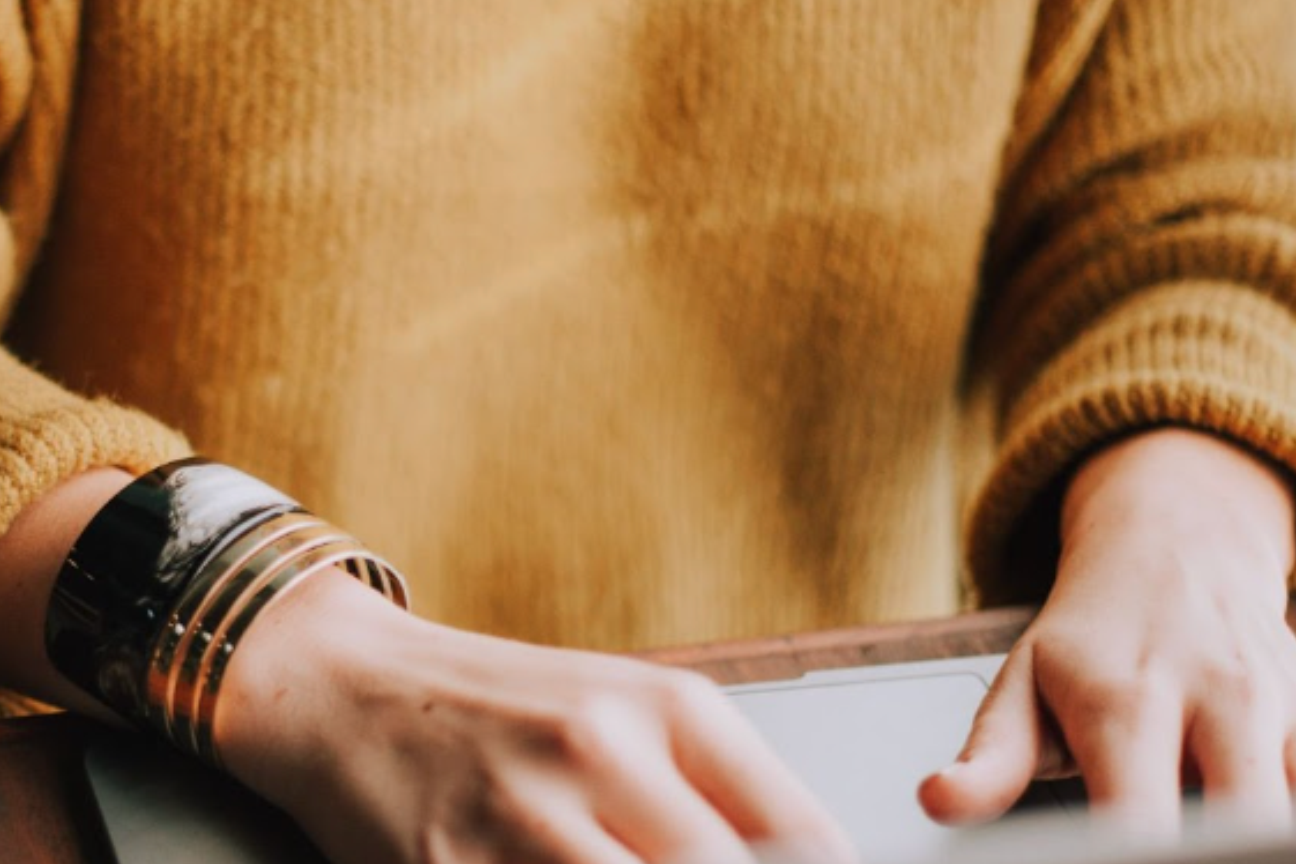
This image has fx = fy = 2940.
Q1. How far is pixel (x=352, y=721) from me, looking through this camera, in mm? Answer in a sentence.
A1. Pixel (x=352, y=721) is at a depth of 679 millimetres.

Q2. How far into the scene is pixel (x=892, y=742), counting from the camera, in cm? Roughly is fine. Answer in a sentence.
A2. From where the picture was taken, pixel (x=892, y=742) is about 73 centimetres away.

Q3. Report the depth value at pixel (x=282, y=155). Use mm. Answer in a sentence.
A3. From the lens, pixel (x=282, y=155) is about 879 millimetres away.

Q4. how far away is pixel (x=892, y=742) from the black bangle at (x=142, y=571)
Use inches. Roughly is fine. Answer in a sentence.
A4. The black bangle at (x=142, y=571) and pixel (x=892, y=742) are 8 inches apart.

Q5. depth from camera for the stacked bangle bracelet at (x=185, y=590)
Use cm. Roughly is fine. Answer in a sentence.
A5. The stacked bangle bracelet at (x=185, y=590) has a depth from the camera of 71 centimetres.

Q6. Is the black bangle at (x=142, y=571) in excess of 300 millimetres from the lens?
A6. yes

